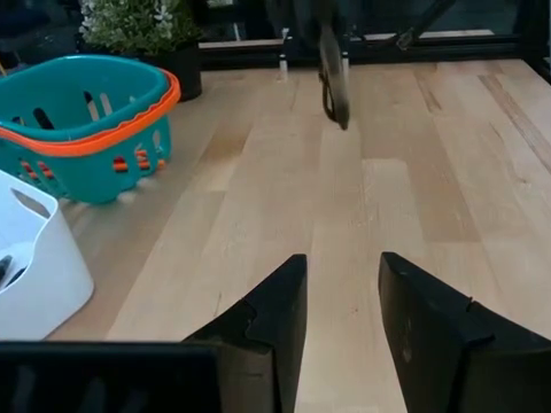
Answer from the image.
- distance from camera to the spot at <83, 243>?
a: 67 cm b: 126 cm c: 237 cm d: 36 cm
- d
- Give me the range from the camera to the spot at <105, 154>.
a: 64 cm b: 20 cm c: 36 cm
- c
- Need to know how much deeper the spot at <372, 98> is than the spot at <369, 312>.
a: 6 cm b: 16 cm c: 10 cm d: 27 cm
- d
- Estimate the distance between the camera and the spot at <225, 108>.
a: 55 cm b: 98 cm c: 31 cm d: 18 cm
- a
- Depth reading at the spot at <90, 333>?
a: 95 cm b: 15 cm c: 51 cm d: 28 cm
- d
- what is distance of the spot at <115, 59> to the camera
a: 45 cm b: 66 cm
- a
